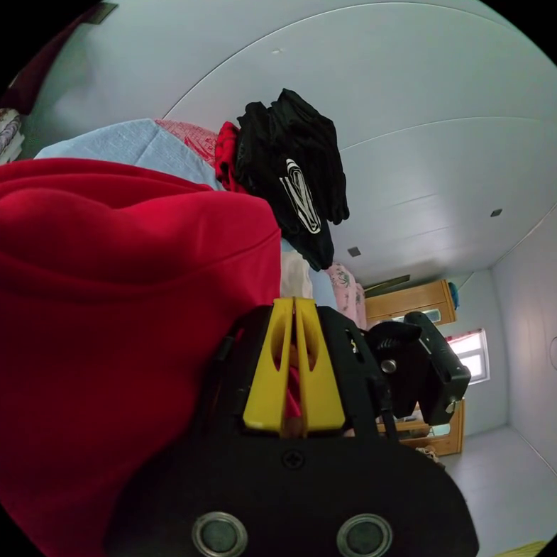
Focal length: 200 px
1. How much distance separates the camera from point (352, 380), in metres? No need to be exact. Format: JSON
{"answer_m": 0.07}
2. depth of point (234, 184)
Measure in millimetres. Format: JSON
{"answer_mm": 526}
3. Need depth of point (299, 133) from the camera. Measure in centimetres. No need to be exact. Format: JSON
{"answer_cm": 41}
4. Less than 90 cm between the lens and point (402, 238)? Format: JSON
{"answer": false}
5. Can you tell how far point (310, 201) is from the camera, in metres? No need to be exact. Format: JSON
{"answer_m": 0.56}
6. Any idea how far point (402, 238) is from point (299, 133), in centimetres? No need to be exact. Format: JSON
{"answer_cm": 132}
